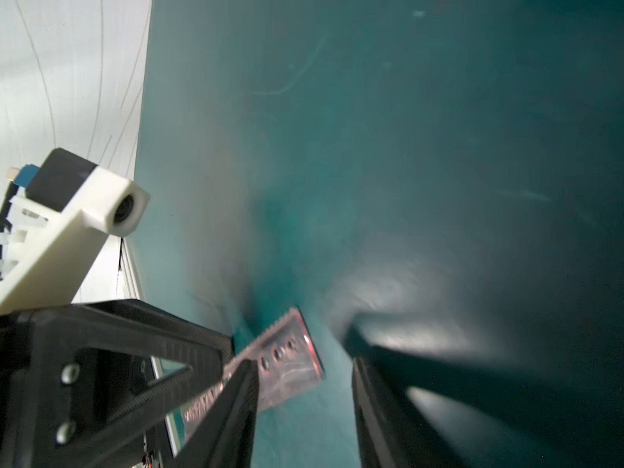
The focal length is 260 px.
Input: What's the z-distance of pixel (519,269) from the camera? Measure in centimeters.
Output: Estimated at 7.1cm.
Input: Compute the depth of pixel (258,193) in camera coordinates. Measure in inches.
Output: 5.8in from the camera.
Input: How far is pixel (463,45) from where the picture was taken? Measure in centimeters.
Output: Somewhere near 7.8cm.
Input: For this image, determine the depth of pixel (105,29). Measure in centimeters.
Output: The depth is 29.8cm.
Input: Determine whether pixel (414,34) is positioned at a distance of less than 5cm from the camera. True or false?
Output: false
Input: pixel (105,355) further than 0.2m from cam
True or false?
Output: false
